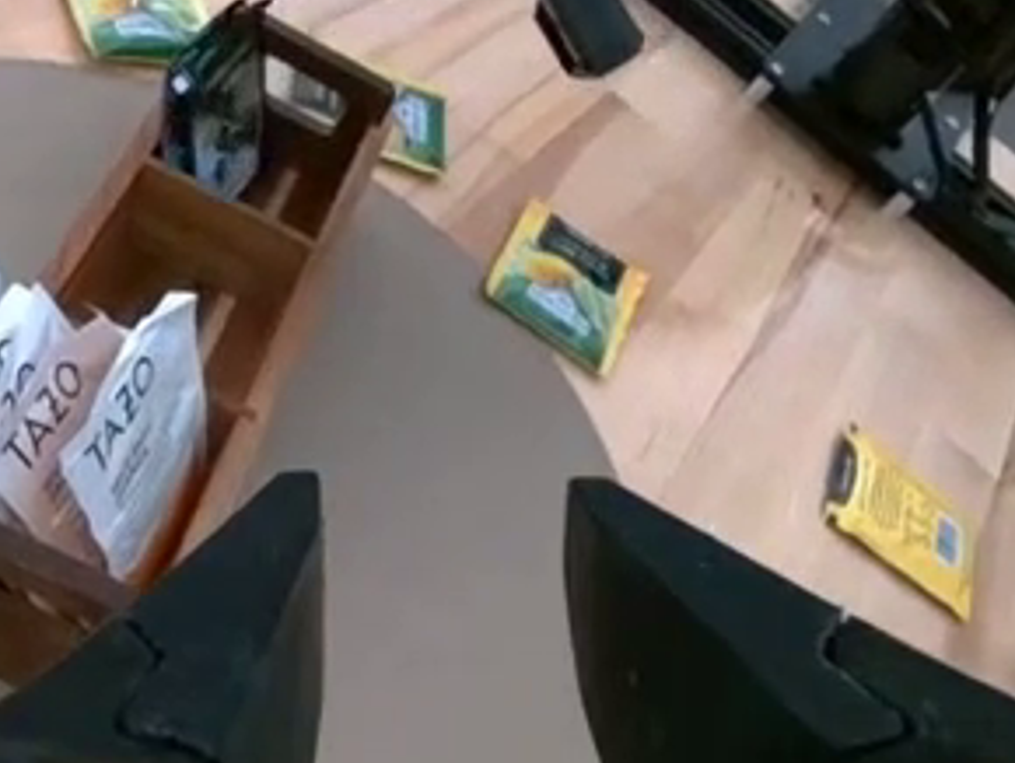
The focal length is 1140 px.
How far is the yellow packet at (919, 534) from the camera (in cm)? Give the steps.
True size ≈ 7.8 cm
Edge pixels: (831, 468), (971, 573)
Size in pixels = √((971 − 831)² + (573 − 468)²) = 175 px
Depth = focal length × true size ÷ size in pixels = 1140 × 7.8 ÷ 175 = 50.8 cm
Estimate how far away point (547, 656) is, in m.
0.386
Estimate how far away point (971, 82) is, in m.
0.644
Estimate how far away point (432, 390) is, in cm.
43.6
